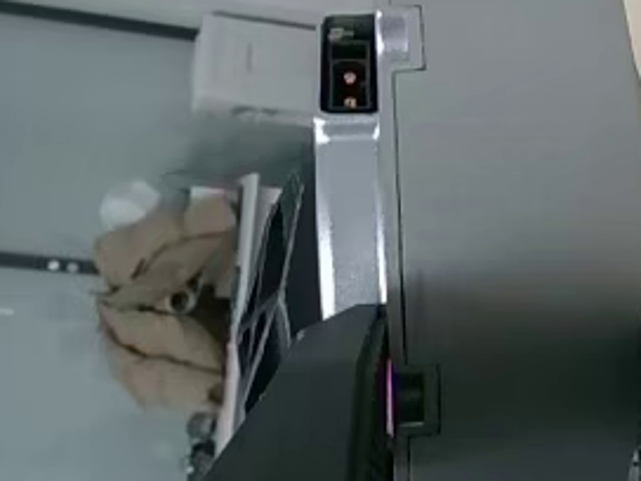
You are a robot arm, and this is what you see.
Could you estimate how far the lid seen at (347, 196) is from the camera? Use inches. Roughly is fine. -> 4 inches
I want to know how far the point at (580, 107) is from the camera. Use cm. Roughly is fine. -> 9 centimetres
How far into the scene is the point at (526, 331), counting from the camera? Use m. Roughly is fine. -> 0.09 metres
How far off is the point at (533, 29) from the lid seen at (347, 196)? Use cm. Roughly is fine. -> 3 centimetres
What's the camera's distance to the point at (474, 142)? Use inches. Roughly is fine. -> 4 inches
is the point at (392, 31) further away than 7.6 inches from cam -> No
